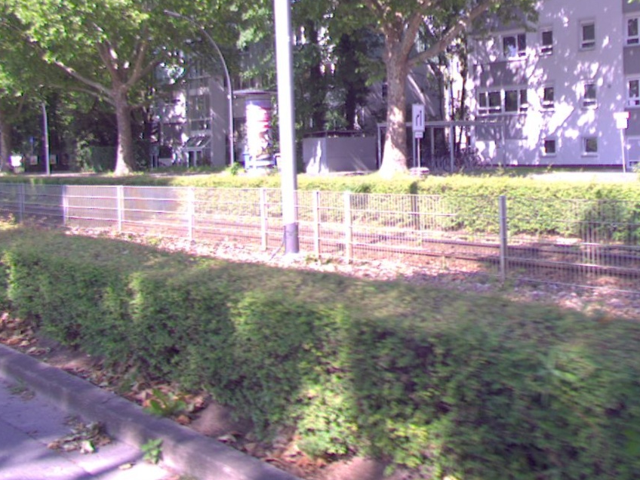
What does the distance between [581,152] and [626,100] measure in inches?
140

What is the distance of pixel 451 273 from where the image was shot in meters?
9.00

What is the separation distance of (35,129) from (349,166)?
4513 centimetres

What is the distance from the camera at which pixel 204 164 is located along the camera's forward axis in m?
59.3

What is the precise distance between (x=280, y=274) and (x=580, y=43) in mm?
30568

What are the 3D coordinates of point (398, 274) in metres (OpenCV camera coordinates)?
(0.96, 0.41, 9.21)

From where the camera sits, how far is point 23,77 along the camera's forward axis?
54.9 meters

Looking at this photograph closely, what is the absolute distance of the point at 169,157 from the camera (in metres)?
62.7

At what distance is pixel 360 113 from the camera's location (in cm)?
4956

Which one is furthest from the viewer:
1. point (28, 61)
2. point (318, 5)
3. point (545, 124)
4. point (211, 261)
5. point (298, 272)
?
point (28, 61)

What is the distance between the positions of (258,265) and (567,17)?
3044 cm

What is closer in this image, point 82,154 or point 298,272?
point 298,272

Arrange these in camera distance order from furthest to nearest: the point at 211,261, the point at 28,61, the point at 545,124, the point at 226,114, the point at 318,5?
the point at 226,114, the point at 28,61, the point at 545,124, the point at 318,5, the point at 211,261

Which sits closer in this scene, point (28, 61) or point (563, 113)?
point (563, 113)

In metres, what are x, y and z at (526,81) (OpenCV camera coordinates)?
(10.83, -8.07, 38.12)

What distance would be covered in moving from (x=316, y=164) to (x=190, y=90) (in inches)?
1025

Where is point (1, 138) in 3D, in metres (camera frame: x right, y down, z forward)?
(-25.45, -8.30, 67.23)

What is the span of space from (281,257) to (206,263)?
102 cm

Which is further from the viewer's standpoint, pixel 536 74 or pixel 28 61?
pixel 28 61

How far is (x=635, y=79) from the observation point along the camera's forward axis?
109 feet

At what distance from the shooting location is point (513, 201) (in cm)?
1131

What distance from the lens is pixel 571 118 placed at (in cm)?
3616

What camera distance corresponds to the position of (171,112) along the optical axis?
224 feet
